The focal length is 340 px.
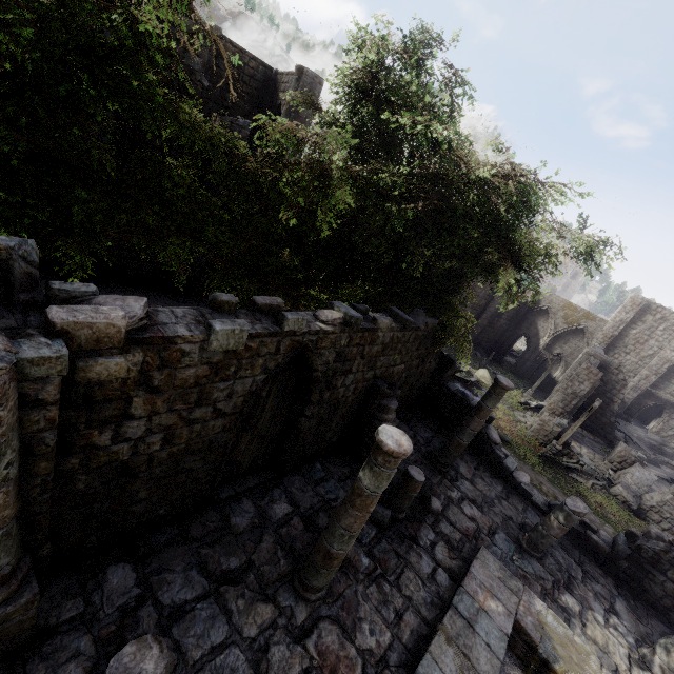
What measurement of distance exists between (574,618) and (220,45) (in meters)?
14.6

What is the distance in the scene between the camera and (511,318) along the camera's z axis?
131 feet

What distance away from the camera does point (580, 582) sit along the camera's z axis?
10188mm

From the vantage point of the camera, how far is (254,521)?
7.47m

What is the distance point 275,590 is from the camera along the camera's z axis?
21.2 feet

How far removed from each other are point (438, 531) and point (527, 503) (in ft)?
17.0

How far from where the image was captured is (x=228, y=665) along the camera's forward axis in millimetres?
5301

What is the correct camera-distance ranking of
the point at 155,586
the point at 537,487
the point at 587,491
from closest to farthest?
the point at 155,586, the point at 537,487, the point at 587,491

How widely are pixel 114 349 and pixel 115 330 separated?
275 millimetres

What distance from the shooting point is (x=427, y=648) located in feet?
21.5

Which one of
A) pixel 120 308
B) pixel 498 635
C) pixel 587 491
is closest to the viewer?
pixel 120 308

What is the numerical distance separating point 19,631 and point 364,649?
17.5 feet

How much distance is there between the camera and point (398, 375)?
10.9 metres

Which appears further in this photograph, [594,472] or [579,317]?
[579,317]

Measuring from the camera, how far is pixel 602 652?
8.48 metres

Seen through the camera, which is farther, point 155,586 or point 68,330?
point 155,586

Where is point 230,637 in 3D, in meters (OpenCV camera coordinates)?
(-1.78, 4.99, 5.60)

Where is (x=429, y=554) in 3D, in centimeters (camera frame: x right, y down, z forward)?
(239, 565, 876)

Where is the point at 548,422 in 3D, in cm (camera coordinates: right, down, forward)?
(1379, 561, 2202)

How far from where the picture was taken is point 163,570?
604 centimetres

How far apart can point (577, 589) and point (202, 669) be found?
10.6 metres

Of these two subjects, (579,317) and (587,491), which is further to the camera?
(579,317)

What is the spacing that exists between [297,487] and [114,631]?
14.4 feet
